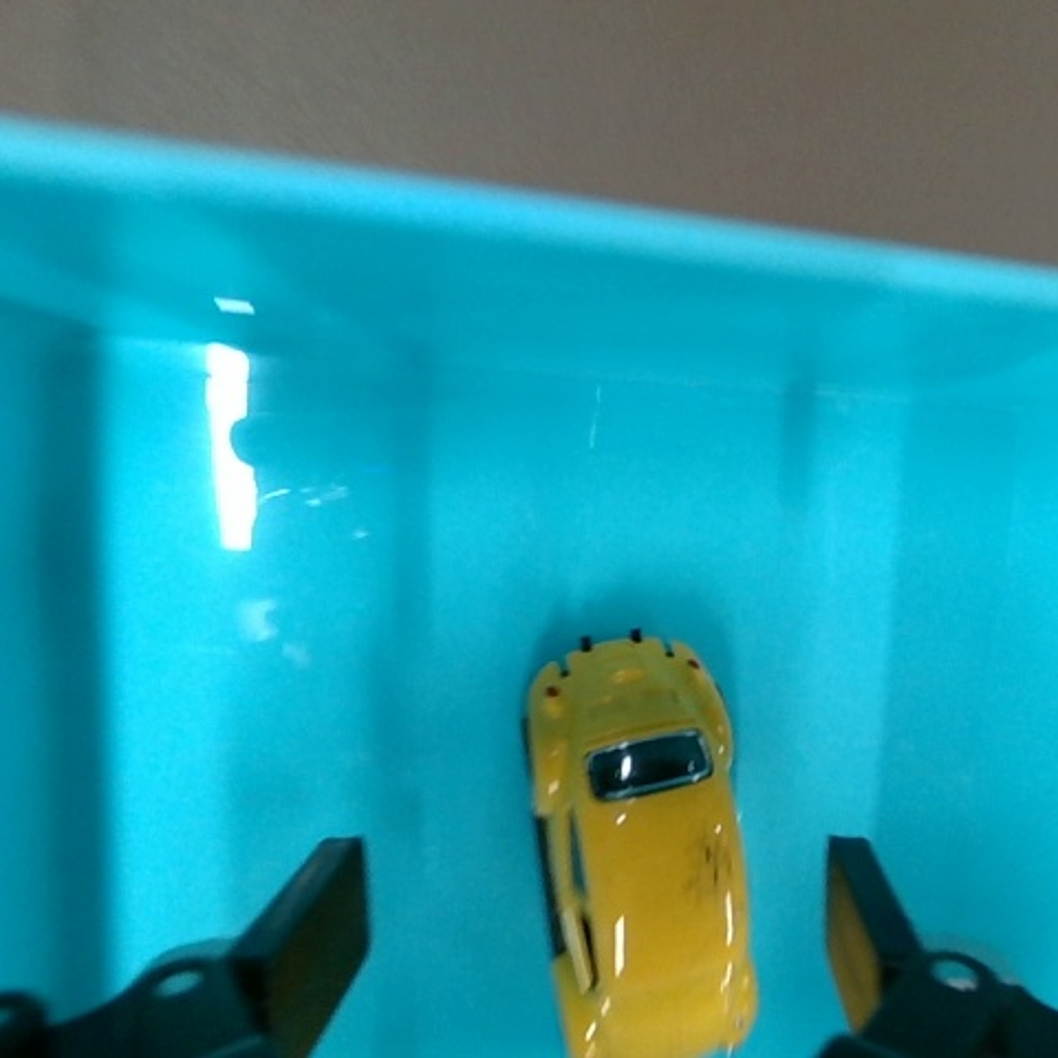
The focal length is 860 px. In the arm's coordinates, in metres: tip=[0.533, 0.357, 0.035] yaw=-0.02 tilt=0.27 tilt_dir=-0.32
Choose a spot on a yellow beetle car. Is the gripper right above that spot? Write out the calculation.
Yellow beetle car: at (638, 867)
Where the gripper would land: (596, 861)
Gap right in the picture: about 0.006 m
Gap up in the picture: about 0.002 m
Picture right, in the arm's axes = (cos(yaw), sin(yaw)) = (cos(-0.02), sin(-0.02)) = (1.000, -0.020)
Picture up, in the arm's axes = (-sin(yaw), cos(yaw)) = (0.020, 1.000)
Move = gap right * picture right + gap up * picture up = 0.006 * (1.000, -0.020) + 0.002 * (0.020, 1.000) = (0.006, 0.002) m
New position = tip + move = (0.533, 0.357) + (0.006, 0.002) = (0.539, 0.359) m
Length of the move = sqrt(0.006^2 + 0.002^2) = 0.006 m
Lined up (within 0.02 m)? 0.006 < 0.02, so yes
